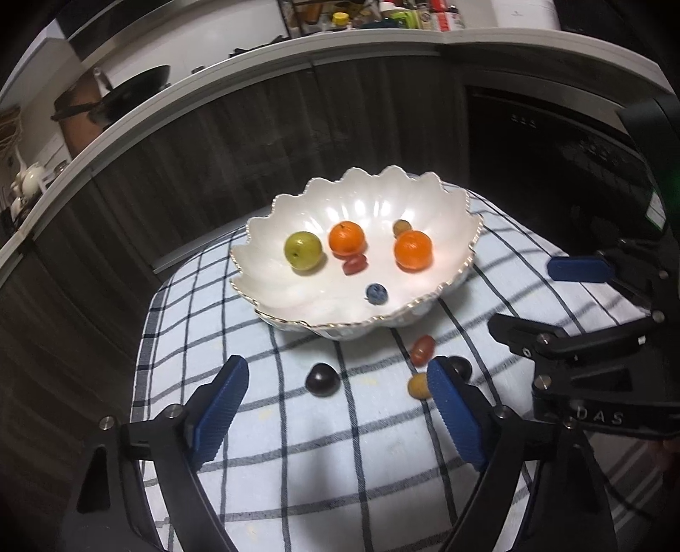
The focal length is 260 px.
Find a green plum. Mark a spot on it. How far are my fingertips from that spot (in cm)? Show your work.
Where the fingertips would meet: pixel (336, 357), depth ≈ 13.1 cm
Green plum: pixel (303, 251), depth ≈ 30.4 cm
Forward = object depth - fingertip depth = 30.4 - 13.1 = 17.3 cm
Right of the fingertips ≈ -4.0 cm
Down from the fingertips ≈ -7.9 cm
Total distance = √(forward² + right² + down²) = √(17.3² + (-4.0)² + (-7.9)²) = 19.4 cm
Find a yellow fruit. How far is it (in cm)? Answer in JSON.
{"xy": [419, 385], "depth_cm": 18.8}
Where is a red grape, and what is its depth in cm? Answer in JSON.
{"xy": [353, 265], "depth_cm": 30.0}
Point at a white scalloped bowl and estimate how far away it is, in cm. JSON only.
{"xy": [382, 199], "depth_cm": 36.8}
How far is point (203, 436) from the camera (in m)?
0.06
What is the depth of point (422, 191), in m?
0.33
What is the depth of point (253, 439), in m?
0.20
